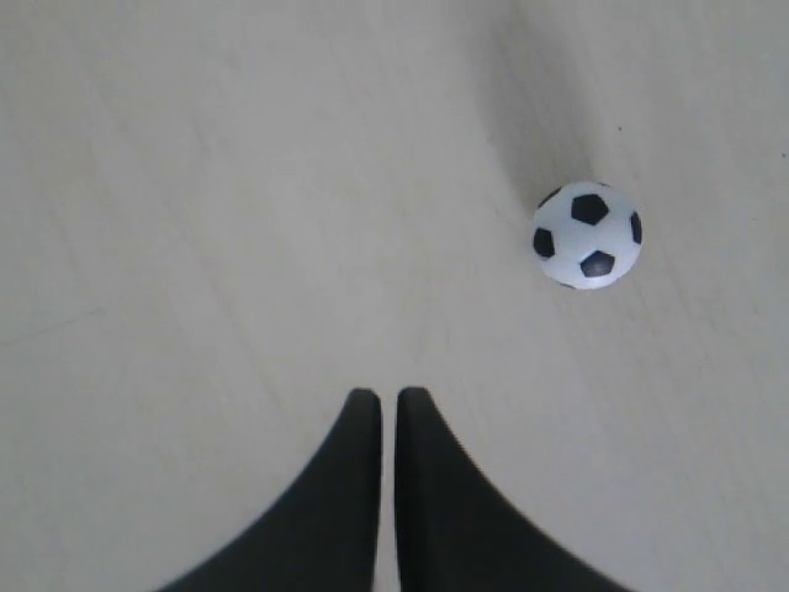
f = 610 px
A gripper closing on the soccer ball needs an opening of about 3 cm.
